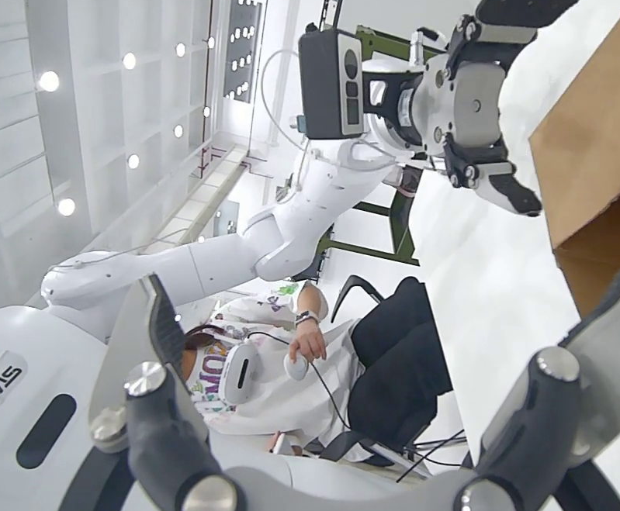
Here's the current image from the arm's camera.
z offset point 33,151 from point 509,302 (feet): 14
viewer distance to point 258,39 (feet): 19
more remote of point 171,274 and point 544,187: point 171,274
